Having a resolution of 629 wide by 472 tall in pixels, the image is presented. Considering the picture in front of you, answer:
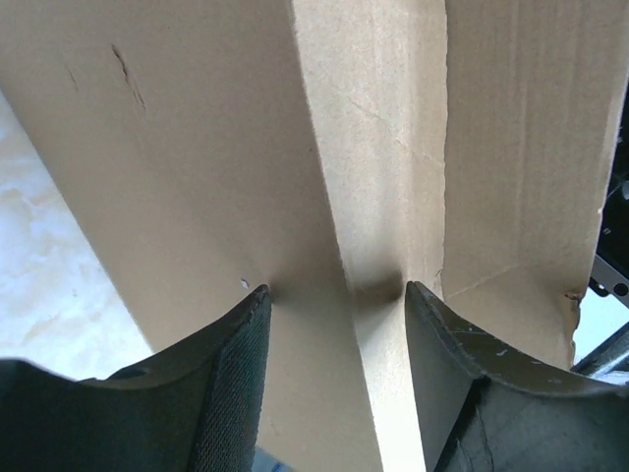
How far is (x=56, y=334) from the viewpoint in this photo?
0.239 metres

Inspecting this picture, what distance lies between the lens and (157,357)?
0.285 feet

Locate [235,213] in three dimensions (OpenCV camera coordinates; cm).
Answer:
(-2.4, -0.7, 13.4)

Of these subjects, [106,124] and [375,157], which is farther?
[106,124]

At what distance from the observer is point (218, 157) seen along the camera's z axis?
123mm

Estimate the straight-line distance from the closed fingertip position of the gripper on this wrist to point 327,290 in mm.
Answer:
24

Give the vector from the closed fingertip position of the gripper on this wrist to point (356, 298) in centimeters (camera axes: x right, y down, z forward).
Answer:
(0.3, -0.1, -2.5)

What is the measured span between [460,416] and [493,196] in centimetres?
10.1

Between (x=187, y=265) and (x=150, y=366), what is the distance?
0.321 ft

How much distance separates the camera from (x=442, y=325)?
0.098 meters

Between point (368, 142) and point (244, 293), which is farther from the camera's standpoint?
point (244, 293)

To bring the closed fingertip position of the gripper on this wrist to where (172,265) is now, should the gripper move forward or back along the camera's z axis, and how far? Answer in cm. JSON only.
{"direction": "forward", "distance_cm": 3.7}

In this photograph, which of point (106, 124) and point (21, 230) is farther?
point (21, 230)

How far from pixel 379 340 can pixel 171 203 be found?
3.47 inches

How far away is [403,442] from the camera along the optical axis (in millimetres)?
173

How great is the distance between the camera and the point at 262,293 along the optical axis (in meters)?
0.130

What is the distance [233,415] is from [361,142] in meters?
0.071

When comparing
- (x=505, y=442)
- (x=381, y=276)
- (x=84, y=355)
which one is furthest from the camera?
(x=84, y=355)

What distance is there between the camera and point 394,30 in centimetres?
10.8

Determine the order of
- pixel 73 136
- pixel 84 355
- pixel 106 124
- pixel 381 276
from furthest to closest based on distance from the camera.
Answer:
pixel 84 355
pixel 73 136
pixel 106 124
pixel 381 276

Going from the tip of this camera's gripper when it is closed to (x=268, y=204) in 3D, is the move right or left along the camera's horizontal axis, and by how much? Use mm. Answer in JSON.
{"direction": "left", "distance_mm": 22}

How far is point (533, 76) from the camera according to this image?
0.125 meters

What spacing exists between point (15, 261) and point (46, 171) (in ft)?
0.154

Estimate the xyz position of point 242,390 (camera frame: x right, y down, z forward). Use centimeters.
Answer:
(-1.6, 3.5, 9.6)

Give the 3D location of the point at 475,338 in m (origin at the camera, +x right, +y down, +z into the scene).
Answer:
(0.035, 0.022, 0.091)

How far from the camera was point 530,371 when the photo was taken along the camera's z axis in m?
0.072

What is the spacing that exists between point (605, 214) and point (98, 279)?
0.275 metres
